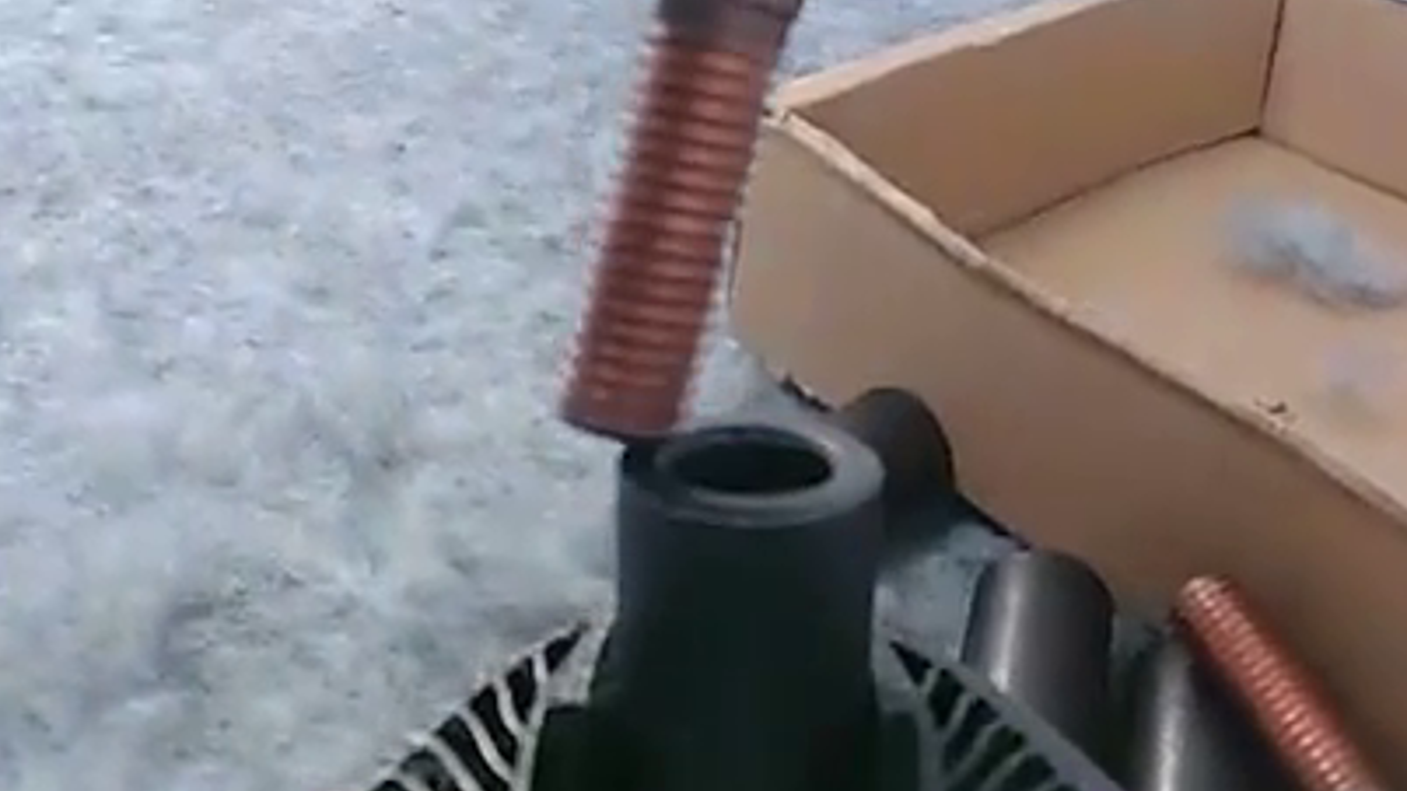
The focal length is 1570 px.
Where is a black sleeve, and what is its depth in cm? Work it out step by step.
Location: (743, 582)
Endpoints: (589, 692), (876, 688)
Span in the image = √((876 − 589)² + (692 − 688)²) = 287 px
True span ≈ 2.0 cm
Distance from the camera = focal length × true span / span in the image = 1570 × 2.0 / 287 = 10.9 cm
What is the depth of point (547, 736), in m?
0.105
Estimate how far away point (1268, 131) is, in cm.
32.6
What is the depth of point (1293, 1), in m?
0.315
